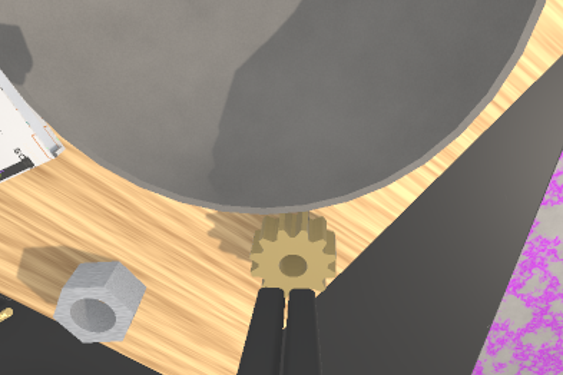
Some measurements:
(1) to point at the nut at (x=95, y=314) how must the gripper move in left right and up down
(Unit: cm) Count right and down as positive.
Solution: (-11.6, 11.1)
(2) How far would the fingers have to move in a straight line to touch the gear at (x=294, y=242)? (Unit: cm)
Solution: 10.5
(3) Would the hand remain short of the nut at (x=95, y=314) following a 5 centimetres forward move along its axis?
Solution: yes
